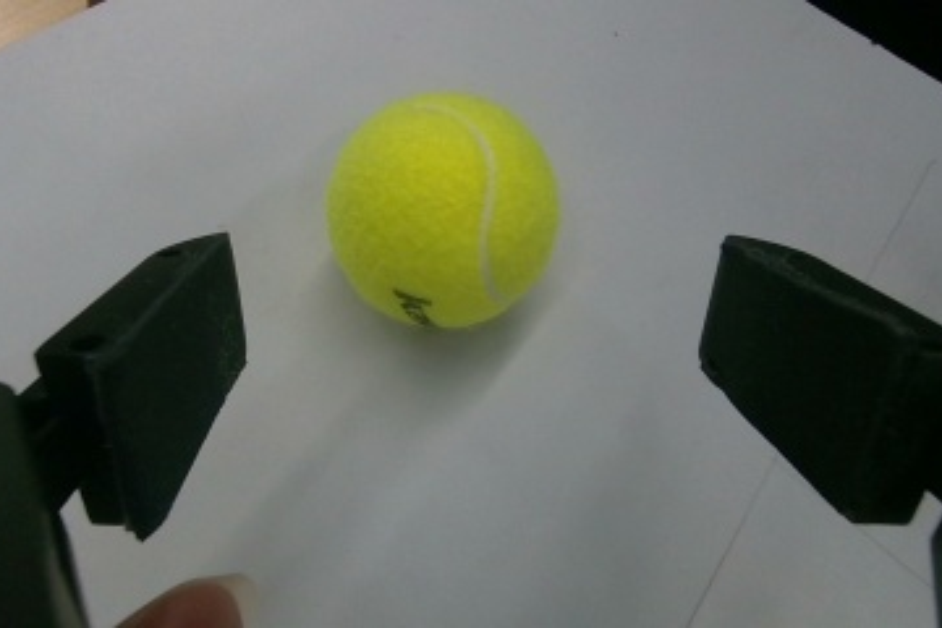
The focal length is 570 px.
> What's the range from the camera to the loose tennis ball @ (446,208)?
13.5 centimeters.
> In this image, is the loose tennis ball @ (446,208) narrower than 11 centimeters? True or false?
True.
